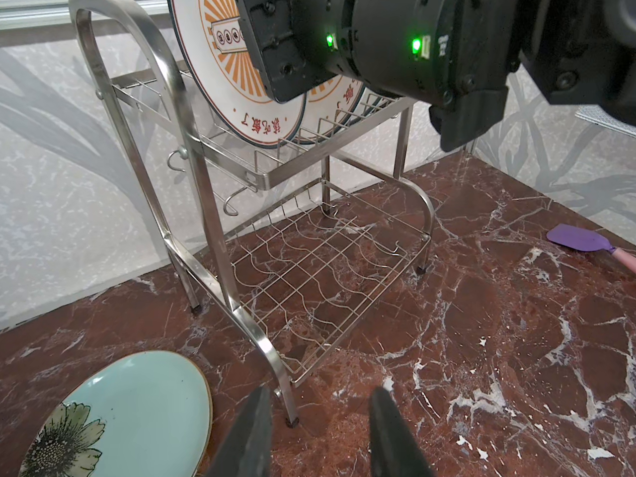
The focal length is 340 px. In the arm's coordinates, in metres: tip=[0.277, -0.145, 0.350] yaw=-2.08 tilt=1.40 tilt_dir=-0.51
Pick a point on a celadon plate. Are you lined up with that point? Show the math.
Celadon plate: pixel (116, 449)
Going straight down, the gripper lands: below the image
Gap right in the image ≈ -0.243 m
Gap up in the image ≈ 0.120 m
Image right, in the arm's axes = (cos(yaw), sin(yaw)) = (cos(-2.08), sin(-2.08)) = (-0.487, -0.873)
Image up, in the arm's axes = (-sin(yaw), cos(yaw)) = (0.873, -0.487)
Move = gap right * image right + gap up * image up = -0.243 * (-0.487, -0.873) + 0.120 * (0.873, -0.487) = (0.223, 0.154) m
Goal = tip + move = (0.277, -0.145) + (0.223, 0.154) = (0.500, 0.009) m
Length of the move = sqrt(0.223^2 + 0.154^2) = 0.271 m
Lined up (within 0.02 m)? 0.271 >= 0.02, so no
